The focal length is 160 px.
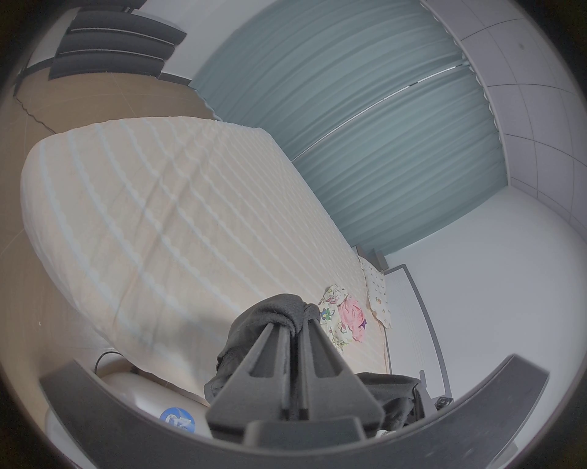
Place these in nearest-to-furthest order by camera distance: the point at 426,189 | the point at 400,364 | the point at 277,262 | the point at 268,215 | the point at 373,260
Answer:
1. the point at 277,262
2. the point at 268,215
3. the point at 400,364
4. the point at 426,189
5. the point at 373,260

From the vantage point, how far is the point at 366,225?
1837 mm

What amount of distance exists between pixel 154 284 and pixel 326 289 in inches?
25.99

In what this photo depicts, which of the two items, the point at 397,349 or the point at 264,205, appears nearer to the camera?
the point at 264,205

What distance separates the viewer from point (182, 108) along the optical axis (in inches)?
41.55

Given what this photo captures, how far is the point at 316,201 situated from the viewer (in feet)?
4.352

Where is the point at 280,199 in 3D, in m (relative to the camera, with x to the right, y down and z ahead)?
(-0.059, -0.168, 0.761)

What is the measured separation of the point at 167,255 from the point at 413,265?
7.007 feet

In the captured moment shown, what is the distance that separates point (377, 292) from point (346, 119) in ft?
5.430

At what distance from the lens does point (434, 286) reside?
3.932 ft

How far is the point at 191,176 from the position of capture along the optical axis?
0.373 m

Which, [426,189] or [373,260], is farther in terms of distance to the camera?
[373,260]

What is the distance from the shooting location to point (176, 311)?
0.219 metres

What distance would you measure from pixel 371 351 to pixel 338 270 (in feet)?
1.944

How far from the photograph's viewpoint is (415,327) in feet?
3.436

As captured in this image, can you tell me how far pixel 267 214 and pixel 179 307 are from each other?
1.457ft

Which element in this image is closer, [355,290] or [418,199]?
[355,290]

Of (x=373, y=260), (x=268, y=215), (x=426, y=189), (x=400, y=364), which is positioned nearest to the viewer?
(x=268, y=215)

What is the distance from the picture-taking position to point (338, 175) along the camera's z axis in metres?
1.595

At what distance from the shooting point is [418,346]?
908 mm

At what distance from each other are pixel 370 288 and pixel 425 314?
59.6 centimetres

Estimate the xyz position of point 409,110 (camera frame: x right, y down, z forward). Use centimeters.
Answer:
(114.9, -122.3, 107.5)

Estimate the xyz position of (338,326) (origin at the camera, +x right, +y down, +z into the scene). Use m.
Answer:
(0.175, 0.349, 0.539)
